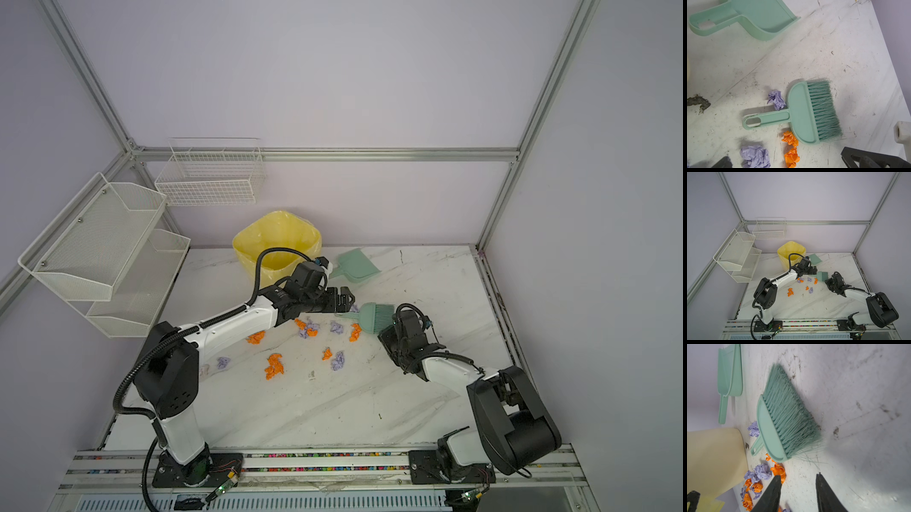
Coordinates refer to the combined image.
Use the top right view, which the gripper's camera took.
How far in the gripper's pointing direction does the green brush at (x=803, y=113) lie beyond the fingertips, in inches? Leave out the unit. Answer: 6.1
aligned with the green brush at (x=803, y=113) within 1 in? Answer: no
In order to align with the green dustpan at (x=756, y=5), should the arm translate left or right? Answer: left
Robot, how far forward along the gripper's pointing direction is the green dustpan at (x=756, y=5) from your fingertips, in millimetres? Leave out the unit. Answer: 249
